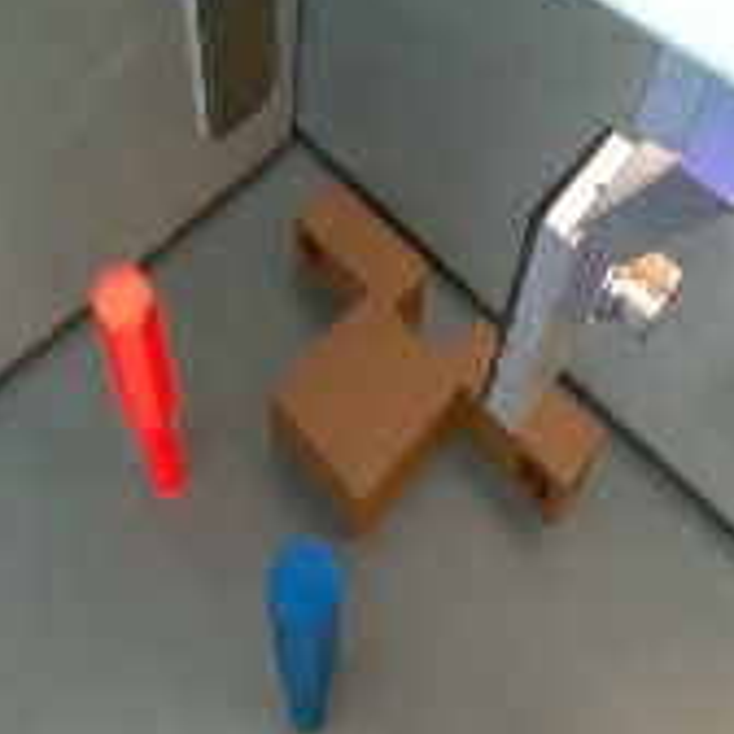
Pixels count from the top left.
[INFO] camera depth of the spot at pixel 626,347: 35 cm
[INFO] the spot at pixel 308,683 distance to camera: 23 cm
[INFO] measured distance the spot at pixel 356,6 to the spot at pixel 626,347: 22 cm
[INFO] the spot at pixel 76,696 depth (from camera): 28 cm
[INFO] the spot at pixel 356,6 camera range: 42 cm
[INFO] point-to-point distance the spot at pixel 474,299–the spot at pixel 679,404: 11 cm
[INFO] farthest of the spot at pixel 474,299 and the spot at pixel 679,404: the spot at pixel 474,299
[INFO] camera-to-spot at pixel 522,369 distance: 13 cm
